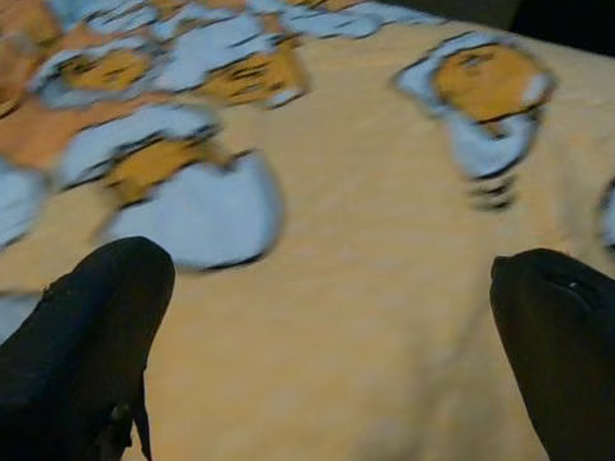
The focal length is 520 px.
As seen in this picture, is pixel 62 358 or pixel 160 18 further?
pixel 160 18

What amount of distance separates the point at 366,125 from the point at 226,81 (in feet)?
0.46

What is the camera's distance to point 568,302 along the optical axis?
79mm

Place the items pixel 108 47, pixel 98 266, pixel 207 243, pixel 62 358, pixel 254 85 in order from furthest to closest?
pixel 108 47 > pixel 254 85 > pixel 207 243 > pixel 98 266 > pixel 62 358

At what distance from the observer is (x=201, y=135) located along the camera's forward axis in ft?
1.23

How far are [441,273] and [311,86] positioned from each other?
0.747 feet

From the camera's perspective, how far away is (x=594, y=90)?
1.304ft

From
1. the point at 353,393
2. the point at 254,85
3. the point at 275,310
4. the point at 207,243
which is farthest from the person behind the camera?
the point at 254,85

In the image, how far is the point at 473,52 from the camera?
462 millimetres

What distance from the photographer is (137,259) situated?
87mm

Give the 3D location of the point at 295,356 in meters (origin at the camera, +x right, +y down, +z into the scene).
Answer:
(-0.005, 0.055, 0.225)

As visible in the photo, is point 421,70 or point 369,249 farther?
point 421,70

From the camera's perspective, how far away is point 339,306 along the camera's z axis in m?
0.25

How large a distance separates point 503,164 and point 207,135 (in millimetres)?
203

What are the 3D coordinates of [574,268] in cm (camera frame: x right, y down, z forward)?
(4.3, 0.6, 8.6)

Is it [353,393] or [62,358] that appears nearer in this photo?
[62,358]

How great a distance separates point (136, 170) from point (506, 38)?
0.35 metres

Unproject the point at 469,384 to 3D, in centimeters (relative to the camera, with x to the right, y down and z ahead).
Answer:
(7.0, 6.6, 22.5)

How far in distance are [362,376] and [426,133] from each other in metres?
0.20

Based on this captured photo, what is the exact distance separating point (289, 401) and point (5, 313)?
0.14 m

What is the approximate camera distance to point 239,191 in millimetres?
323

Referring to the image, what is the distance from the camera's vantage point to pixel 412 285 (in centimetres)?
26.3

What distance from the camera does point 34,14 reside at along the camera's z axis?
2.180 ft
